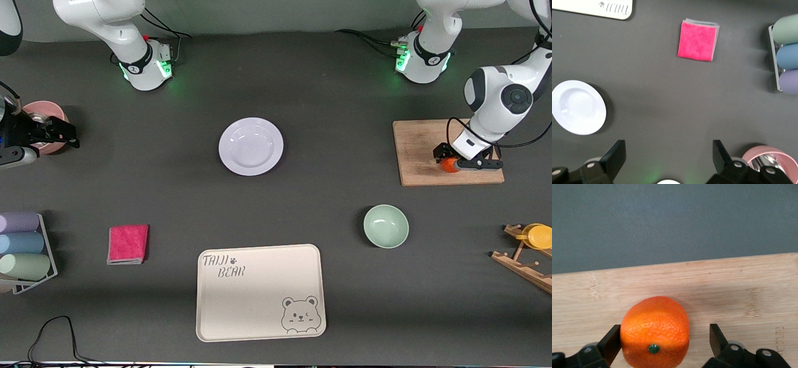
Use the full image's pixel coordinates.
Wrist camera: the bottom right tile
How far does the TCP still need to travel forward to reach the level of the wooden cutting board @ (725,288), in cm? 0.9 centimetres.
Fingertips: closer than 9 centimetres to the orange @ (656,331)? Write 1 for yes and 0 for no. 1
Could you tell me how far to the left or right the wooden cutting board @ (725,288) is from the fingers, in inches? Right 2.6 inches.
